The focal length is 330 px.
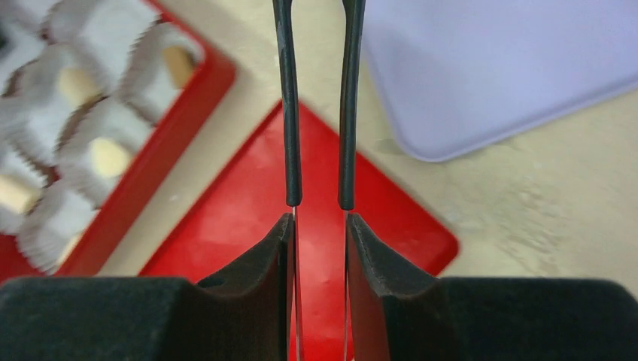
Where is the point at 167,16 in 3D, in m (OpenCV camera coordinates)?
(-0.105, -0.113, 0.215)

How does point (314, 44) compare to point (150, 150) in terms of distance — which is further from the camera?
point (314, 44)

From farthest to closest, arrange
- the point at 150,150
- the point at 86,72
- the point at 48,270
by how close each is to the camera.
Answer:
the point at 48,270 → the point at 86,72 → the point at 150,150

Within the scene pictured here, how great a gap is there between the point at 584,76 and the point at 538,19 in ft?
0.192

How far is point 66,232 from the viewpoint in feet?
0.969

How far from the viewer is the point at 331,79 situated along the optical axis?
0.269 m

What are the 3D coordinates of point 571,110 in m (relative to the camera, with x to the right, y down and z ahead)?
(0.196, -0.061, 0.257)

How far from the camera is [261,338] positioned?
64 millimetres

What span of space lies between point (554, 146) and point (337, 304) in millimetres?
231

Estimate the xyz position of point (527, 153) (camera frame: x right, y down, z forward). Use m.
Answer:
(0.170, -0.028, 0.272)

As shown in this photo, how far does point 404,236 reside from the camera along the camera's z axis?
11.25 inches

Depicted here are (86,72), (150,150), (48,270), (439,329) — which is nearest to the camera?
(439,329)

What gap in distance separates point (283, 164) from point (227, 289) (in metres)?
0.218

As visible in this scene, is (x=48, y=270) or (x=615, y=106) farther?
(x=48, y=270)

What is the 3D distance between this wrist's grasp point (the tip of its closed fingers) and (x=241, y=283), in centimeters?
8.1

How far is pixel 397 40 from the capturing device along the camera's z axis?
26.0cm

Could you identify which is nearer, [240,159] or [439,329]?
[439,329]

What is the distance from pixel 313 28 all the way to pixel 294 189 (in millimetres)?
185

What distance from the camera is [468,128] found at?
26.8cm

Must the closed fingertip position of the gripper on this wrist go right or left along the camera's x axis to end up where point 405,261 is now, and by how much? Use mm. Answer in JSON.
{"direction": "right", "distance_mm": 24}

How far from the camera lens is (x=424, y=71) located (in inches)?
10.34

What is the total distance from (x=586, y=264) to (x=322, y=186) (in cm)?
24.3

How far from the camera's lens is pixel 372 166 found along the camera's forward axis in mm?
277

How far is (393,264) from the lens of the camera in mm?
88

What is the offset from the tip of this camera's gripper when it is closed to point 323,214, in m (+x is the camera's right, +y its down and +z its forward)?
(0.000, 0.010, 0.136)

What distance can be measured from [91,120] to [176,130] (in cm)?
8.9

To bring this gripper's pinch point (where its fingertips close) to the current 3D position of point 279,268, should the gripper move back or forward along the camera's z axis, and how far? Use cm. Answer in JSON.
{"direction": "back", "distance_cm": 6.1}
